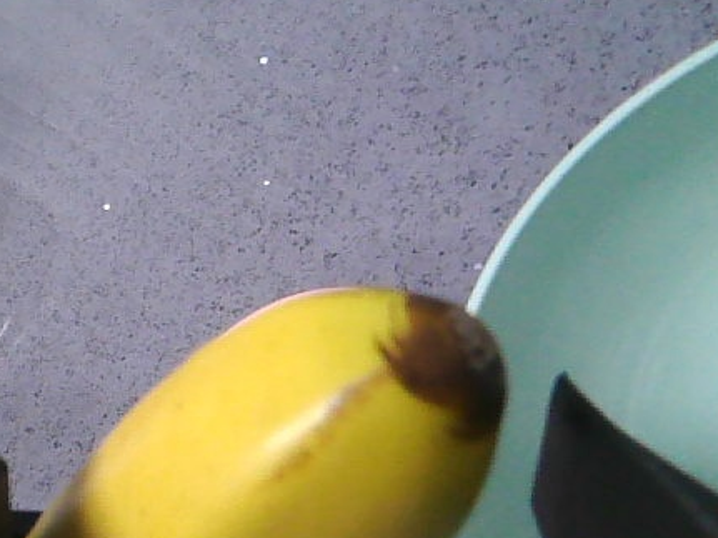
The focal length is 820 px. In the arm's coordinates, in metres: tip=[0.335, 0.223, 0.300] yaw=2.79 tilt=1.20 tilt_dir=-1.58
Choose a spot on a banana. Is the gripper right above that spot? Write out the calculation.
Banana: pixel (307, 462)
Going straight down, the gripper lands at: (272, 475)
Gap right in the picture ≈ 0.024 m
Gap up in the picture ≈ -0.014 m
Picture right, in the arm's axes = (cos(yaw), sin(yaw)) = (cos(2.79), sin(2.79)) = (-0.939, 0.344)
Picture up, in the arm's axes = (-sin(yaw), cos(yaw)) = (-0.344, -0.939)
Move = gap right × picture right + gap up × picture up = 0.024 × (-0.939, 0.344) + (-0.014) × (-0.344, -0.939) = (-0.018, 0.021) m
New position = tip + move = (0.335, 0.223) + (-0.018, 0.021) = (0.317, 0.244) m
Distance to move = √((-0.018)² + 0.021²) = 0.028 m
Lined up (within 0.02 m)? 0.028 ≥ 0.02, so no
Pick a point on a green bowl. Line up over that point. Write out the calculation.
Green bowl: pixel (635, 278)
Going straight down, the gripper lands at: (272, 475)
Gap right in the picture ≈ 0.033 m
Gap up in the picture ≈ 0.088 m
Picture right, in the arm's axes = (cos(yaw), sin(yaw)) = (cos(2.79), sin(2.79)) = (-0.939, 0.344)
Picture up, in the arm's axes = (-sin(yaw), cos(yaw)) = (-0.344, -0.939)
Move = gap right × picture right + gap up × picture up = 0.033 × (-0.939, 0.344) + 0.088 × (-0.344, -0.939) = (-0.061, -0.071) m
New position = tip + move = (0.335, 0.223) + (-0.061, -0.071) = (0.274, 0.152) m
Distance to move = √((-0.061)² + (-0.071)²) = 0.094 m
Lined up already (within 0.02 m)? 0.094 ≥ 0.02, so no
